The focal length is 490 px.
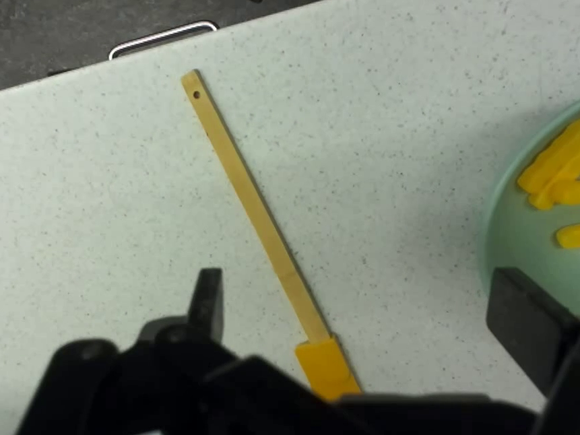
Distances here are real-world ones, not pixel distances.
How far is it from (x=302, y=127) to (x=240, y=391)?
0.265 metres

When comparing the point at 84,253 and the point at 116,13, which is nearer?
the point at 84,253

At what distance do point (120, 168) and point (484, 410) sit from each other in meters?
0.315

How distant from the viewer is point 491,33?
308mm

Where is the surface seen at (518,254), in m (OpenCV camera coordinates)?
(0.154, 0.025, 0.346)

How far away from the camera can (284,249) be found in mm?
365

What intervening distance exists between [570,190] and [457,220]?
0.069m

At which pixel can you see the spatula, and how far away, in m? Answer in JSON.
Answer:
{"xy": [267, 233], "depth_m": 0.362}

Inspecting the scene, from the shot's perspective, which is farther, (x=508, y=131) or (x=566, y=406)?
(x=508, y=131)

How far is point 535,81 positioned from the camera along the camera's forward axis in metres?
0.316

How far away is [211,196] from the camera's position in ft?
1.177

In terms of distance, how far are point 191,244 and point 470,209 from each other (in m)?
0.203

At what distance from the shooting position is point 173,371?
103 millimetres

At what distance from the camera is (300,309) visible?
1.256ft

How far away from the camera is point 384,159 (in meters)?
0.340

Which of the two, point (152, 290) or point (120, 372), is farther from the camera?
point (152, 290)

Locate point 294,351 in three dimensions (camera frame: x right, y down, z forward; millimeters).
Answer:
(3, 108, 400)

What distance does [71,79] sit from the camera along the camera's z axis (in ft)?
1.098

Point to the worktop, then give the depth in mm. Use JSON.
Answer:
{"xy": [48, 247], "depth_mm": 385}
